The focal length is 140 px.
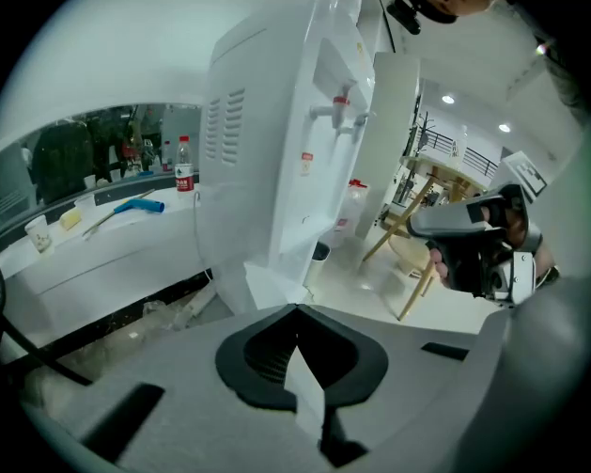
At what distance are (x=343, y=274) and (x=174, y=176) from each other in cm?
104.9

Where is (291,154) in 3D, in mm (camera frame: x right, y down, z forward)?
(-4, -97, 155)

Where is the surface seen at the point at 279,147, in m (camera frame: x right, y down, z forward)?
(-0.018, -0.100, 0.143)

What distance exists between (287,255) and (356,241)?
3.821 ft

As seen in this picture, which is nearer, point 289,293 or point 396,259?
point 289,293

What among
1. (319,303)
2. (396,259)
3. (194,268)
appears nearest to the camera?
(194,268)

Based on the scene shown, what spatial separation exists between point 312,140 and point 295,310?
24.9cm

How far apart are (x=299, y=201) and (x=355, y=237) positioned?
1.206 metres

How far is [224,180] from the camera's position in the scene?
0.223 metres

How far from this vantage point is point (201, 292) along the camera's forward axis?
0.511m

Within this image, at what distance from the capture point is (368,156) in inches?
42.58

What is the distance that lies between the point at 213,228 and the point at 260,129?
10.16 inches

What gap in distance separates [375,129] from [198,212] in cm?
142.5

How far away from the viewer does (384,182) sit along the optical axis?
42.90 inches

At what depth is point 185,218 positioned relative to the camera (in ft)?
1.292

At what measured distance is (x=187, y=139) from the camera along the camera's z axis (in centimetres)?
35.1

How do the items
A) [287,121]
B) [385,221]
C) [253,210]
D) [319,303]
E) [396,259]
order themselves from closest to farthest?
[287,121] → [253,210] → [319,303] → [396,259] → [385,221]

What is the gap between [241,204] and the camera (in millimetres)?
215

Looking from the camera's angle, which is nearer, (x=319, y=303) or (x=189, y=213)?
(x=189, y=213)

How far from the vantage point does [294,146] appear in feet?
0.497

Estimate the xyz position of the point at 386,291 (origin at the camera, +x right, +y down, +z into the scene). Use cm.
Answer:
(57.7, 34.7, 78.1)

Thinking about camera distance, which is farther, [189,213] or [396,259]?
[396,259]

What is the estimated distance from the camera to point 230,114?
0.162 meters
